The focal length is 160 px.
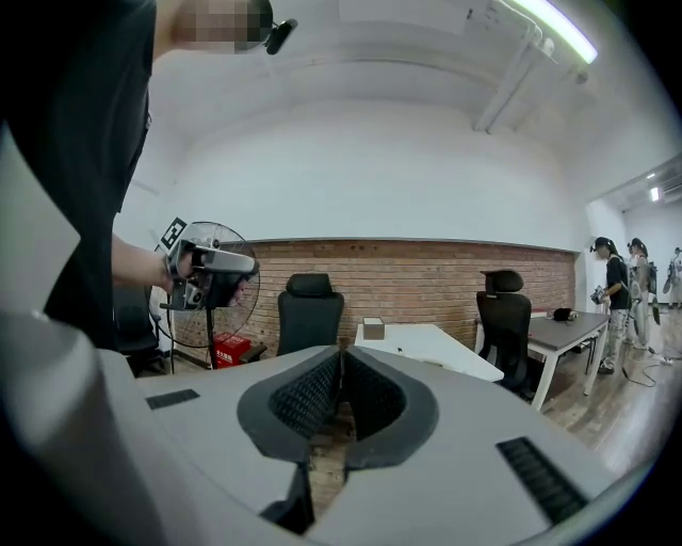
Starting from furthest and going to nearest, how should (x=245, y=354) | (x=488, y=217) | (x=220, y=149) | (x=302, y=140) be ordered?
(x=220, y=149) → (x=302, y=140) → (x=488, y=217) → (x=245, y=354)

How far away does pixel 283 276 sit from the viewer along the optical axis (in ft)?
4.618

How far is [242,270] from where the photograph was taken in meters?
0.214

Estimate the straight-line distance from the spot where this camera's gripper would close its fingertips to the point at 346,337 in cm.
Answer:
129.8

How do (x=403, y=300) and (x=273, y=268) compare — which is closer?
(x=403, y=300)

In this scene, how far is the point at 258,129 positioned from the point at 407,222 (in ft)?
6.536

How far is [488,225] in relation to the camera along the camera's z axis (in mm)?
1114

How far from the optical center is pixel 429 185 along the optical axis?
119.8cm

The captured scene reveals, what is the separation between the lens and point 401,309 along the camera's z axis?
1269mm

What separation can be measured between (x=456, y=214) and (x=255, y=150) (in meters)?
2.089

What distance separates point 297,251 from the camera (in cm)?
141.3

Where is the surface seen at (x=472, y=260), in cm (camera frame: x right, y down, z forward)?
(118.2, -7.5, 123.3)

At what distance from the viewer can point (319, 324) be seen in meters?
1.172

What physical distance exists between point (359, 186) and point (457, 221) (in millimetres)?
871

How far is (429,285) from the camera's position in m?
1.262

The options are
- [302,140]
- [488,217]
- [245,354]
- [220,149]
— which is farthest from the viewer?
[220,149]

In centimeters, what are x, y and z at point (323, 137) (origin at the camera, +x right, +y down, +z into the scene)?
(-18.1, -129.5, 132.6)

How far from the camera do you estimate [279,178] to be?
133.7 cm

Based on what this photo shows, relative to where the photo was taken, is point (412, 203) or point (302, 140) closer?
point (412, 203)

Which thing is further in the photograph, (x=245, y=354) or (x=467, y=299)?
(x=467, y=299)

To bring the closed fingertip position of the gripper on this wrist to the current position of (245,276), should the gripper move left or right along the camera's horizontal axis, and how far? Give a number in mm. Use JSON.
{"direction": "left", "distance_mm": 149}

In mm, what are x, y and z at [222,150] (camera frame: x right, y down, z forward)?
(-1498, -1480, 1481)

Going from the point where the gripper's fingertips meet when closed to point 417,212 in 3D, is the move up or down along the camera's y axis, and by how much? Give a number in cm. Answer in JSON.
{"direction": "up", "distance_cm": 50.5}

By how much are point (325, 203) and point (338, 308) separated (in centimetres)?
85.3

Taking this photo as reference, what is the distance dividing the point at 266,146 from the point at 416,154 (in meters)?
1.506

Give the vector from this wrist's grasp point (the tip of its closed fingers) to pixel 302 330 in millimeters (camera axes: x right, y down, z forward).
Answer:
(-294, 410, 1059)

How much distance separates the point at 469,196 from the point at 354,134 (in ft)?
3.983
